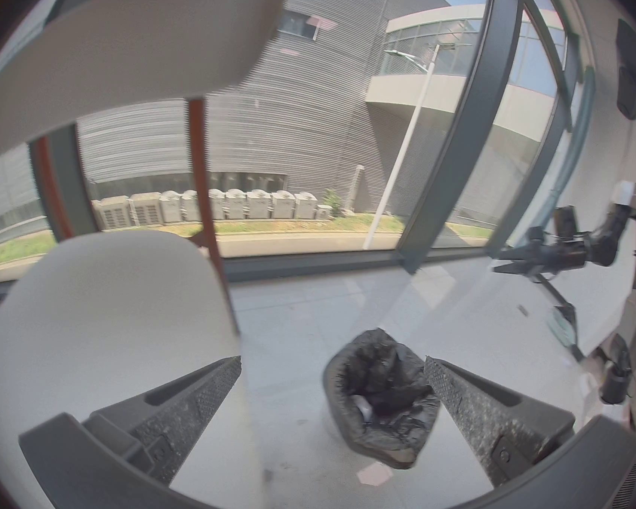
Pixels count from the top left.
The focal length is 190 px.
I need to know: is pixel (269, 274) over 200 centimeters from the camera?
no
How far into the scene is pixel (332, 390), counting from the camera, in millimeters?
302 millimeters
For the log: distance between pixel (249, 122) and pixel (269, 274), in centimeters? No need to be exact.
56 centimeters
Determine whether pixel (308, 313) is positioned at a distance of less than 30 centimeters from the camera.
no
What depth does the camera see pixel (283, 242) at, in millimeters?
853 millimeters
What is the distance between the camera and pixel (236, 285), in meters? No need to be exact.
0.74 meters
